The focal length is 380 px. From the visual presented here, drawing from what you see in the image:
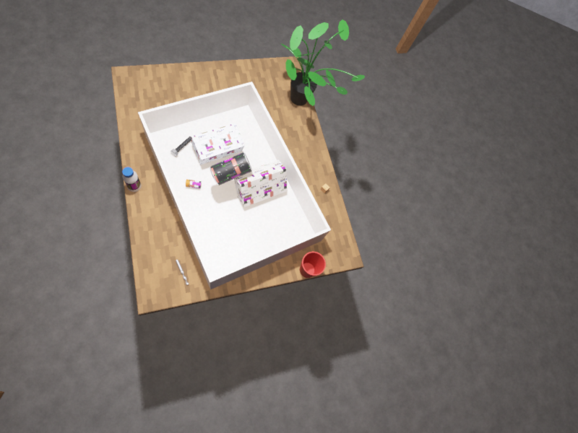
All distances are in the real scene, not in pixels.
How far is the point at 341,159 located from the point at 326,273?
1208 mm

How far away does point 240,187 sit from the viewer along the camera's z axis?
47.02 inches

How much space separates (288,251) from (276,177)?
0.247 m

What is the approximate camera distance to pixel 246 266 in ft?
3.592

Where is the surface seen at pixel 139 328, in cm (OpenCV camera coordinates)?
(-70.3, 52.9, 177.8)

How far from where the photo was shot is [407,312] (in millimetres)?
2042

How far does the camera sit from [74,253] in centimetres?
184.6

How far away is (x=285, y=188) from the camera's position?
129.5 cm

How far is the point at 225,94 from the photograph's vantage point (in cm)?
131.4

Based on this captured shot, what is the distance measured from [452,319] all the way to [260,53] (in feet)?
6.644

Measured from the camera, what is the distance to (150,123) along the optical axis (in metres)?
1.276

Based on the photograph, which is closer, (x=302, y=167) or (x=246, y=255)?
(x=246, y=255)

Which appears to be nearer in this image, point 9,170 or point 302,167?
point 302,167

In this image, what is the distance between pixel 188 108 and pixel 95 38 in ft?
4.945

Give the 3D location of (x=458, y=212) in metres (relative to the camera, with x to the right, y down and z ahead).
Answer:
(1.047, -0.025, 2.334)

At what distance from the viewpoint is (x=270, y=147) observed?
54.49 inches

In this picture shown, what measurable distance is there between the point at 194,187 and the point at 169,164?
5.05 inches

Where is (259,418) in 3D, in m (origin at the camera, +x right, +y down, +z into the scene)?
(-0.138, 0.930, 1.733)

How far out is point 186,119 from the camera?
4.410ft

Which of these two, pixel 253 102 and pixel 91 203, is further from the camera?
pixel 91 203

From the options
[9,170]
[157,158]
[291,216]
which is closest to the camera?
[157,158]

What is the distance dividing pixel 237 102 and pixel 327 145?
1043mm

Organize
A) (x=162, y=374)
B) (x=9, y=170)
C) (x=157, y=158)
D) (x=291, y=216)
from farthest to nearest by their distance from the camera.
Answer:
(x=9, y=170)
(x=162, y=374)
(x=291, y=216)
(x=157, y=158)
